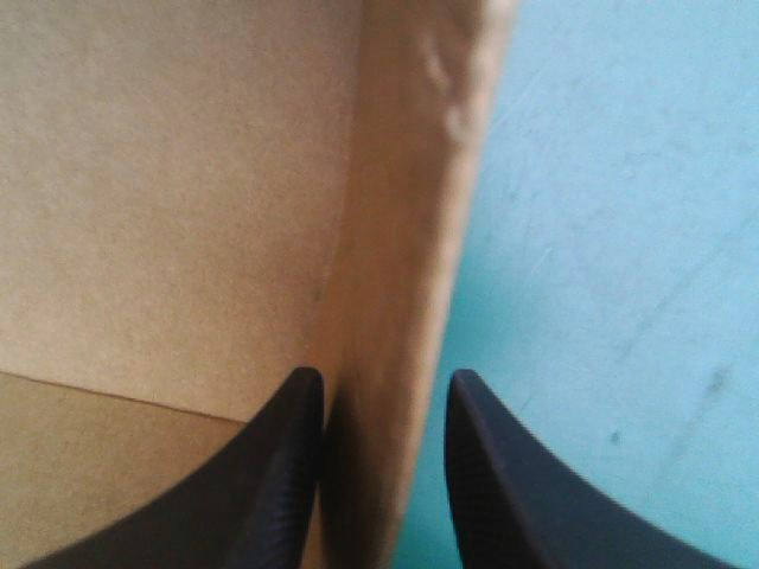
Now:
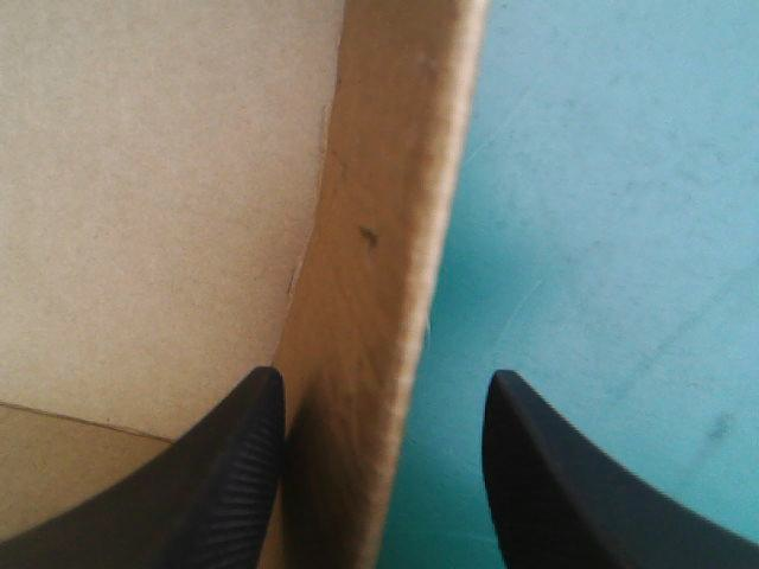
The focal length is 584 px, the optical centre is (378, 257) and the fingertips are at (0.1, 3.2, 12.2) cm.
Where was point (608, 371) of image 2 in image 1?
[613, 330]
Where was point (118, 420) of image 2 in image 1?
[161, 398]
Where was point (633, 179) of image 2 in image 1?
[630, 150]
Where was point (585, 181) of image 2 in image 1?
[588, 154]
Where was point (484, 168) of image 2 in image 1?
[498, 147]
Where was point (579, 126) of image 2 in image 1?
[581, 104]
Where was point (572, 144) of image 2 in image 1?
[575, 120]
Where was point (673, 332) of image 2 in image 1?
[670, 291]
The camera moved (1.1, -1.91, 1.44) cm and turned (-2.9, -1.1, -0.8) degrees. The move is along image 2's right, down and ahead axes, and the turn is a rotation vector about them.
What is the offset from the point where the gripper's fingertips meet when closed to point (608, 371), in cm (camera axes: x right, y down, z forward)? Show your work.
Same point in image 1: (613, 330)
Lens distortion: small
With the camera's turn undone = (613, 330) rotated by (2.9, 1.1, 0.8) degrees = (624, 304)
Disparity in y = 304 - 371 = -67 px
Pixels from centre = 304 - 257 = 47 px
Depth = (focal length * move down - pixels from centre * move ahead) / disparity = (584 * (-1.91) - 47 * 1.44) / (-67) = (-1115.44 - 67.68) / (-67) = -1183.12 / (-67) = 17.7 cm
Right of the camera = (x - centre x) * depth / focal length = (608 - 378) * 17.7 / 584 = 7.0 cm
Down from the camera = (y - centre y) * depth / focal length = (371 - 257) * 17.7 / 584 = 3.5 cm
Offset = (right, down, depth) - fingertips = (7.0, 3.5, 17.7) - (0.1, 3.2, 12.2) = (6.9, 0.3, 5.5) cm
Would closing now pinch that exact spot? no
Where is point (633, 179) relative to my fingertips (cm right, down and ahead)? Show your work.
Same point in image 1: (630, 150)
Lens distortion: small
With the camera's turn undone = (630, 150) rotated by (2.9, 1.1, 0.8) degrees = (648, 122)
Disparity in y = 122 - 179 = -57 px
Pixels from centre = 122 - 257 = -135 px
Depth = (focal length * move down - pixels from centre * move ahead) / disparity = (584 * (-1.91) - (-135) * 1.44) / (-57) = (-1115.44 - (-194.4)) / (-57) = -921.04 / (-57) = 16.2 cm
Right of the camera = (x - centre x) * depth / focal length = (633 - 378) * 16.2 / 584 = 7.1 cm
Down from the camera = (y - centre y) * depth / focal length = (179 - 257) * 16.2 / 584 = -2.2 cm
Offset = (right, down, depth) - fingertips = (7.1, -2.2, 16.2) - (0.1, 3.2, 12.2) = (7.0, -5.4, 4.0) cm
Would closing now pinch that exact spot? no
